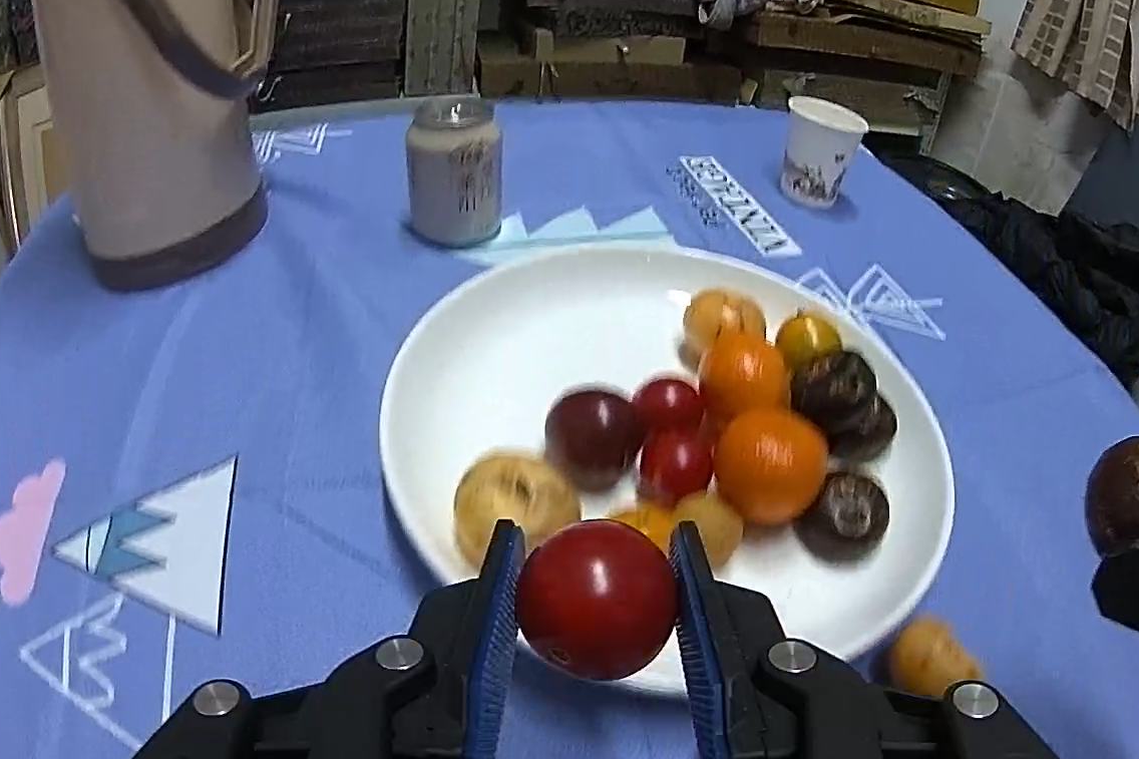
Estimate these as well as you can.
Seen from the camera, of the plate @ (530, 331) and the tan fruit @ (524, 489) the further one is the plate.
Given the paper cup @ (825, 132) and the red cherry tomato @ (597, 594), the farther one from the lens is the paper cup.
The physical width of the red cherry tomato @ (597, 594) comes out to 2.9 centimetres.
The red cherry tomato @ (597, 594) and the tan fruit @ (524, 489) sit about 11.4 centimetres from each other.
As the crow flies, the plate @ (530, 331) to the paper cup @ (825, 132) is 31.8 centimetres.
